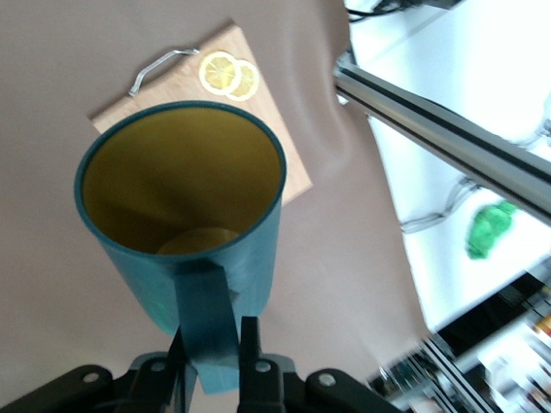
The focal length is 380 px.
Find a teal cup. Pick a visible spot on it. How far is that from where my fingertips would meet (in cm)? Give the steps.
Where the fingertips would meet: pixel (219, 351), depth ≈ 16.4 cm
Teal cup: pixel (178, 189), depth ≈ 19.8 cm
Forward = object depth − fingertip depth = 19.8 − 16.4 = 3.4 cm
Right of the fingertips ≈ -2.4 cm
Down from the fingertips ≈ -7.2 cm
Total distance = √(forward² + right² + down²) = √(3.4² + (-2.4)² + (-7.2)²) = 8.3 cm
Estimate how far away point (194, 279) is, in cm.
12.6
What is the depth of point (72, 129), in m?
0.52
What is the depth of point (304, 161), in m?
0.70
